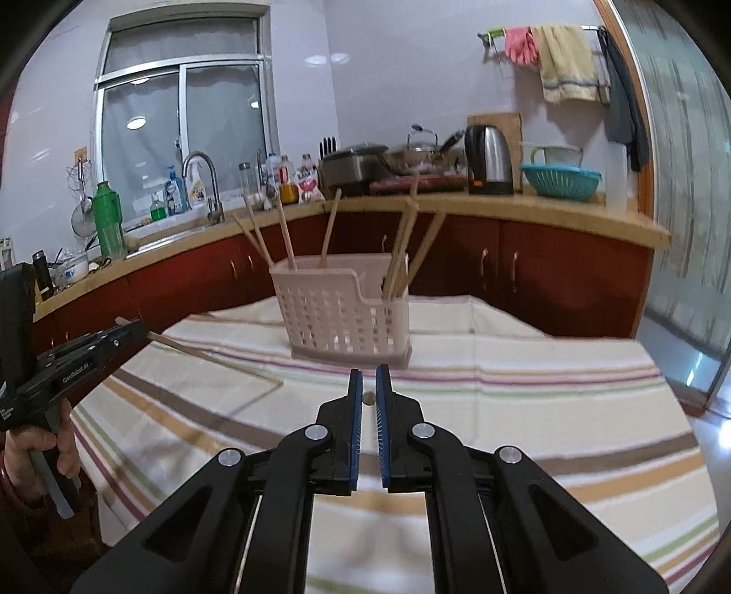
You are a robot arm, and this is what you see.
### the spot at pixel 331,369 further from lens than the spot at pixel 406,479
A. Yes
B. No
A.

### How much further away from here is the spot at pixel 399,143 than the spot at pixel 558,164?
A. 0.652 meters
B. 1.326 meters
A.

### What distance separates the spot at pixel 362,82 from the camera?
A. 3.507 meters
B. 1.286 meters
C. 2.124 meters
D. 5.792 meters
B.

### Is the spot at pixel 499,209 more distant from the camera than 0.23 meters?
A. Yes
B. No
A.

### How far is the spot at pixel 508,428 from where the picture was taken?
A. 0.058 meters
B. 0.121 meters
C. 0.530 meters
D. 0.254 meters
D.

### Give me the direct distance from the spot at pixel 331,369 to the spot at pixel 399,143.
A. 2.932 meters
B. 1.364 meters
B.

